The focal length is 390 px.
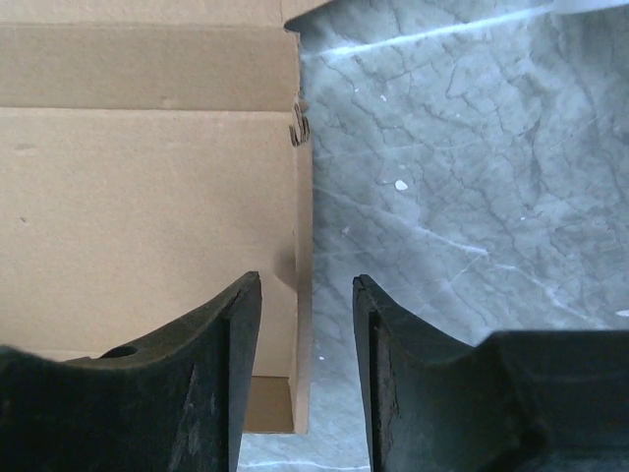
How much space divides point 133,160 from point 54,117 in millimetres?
29

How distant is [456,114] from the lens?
5.10 inches

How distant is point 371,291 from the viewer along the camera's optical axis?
12.2cm

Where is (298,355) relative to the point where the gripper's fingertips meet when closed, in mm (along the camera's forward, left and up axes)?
(20, 7, -37)

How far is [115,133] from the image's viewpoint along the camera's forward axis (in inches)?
5.38

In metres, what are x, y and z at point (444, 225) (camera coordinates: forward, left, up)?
(0.150, -0.048, 0.003)

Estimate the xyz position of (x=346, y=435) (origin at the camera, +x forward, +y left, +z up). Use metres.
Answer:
(0.219, -0.014, -0.115)

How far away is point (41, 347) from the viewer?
193 mm

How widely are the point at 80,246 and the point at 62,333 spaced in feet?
0.187

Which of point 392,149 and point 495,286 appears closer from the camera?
point 392,149

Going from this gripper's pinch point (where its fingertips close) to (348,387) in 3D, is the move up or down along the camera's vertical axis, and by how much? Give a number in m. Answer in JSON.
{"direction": "down", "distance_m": 0.063}

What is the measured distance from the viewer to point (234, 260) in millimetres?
162

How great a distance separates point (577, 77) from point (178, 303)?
175 millimetres

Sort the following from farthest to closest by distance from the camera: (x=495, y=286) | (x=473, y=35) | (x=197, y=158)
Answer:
(x=495, y=286), (x=197, y=158), (x=473, y=35)

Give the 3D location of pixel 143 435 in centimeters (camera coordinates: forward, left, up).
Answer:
(6.1, 2.8, -3.2)

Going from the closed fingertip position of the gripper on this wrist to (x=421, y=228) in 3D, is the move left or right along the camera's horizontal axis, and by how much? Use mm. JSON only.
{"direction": "right", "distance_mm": 42}

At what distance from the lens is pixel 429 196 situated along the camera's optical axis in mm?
145

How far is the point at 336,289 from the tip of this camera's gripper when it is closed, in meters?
0.022

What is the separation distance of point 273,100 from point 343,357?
123 millimetres

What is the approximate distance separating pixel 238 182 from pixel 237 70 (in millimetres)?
39

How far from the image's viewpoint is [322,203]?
0.148m

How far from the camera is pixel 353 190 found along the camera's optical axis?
14.5 cm

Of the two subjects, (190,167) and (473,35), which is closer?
(473,35)

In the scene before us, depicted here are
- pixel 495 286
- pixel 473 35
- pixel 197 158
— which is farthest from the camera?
pixel 495 286

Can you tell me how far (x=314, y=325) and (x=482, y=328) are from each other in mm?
76

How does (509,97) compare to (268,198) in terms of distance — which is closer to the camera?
(509,97)

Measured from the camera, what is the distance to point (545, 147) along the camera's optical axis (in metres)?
0.133
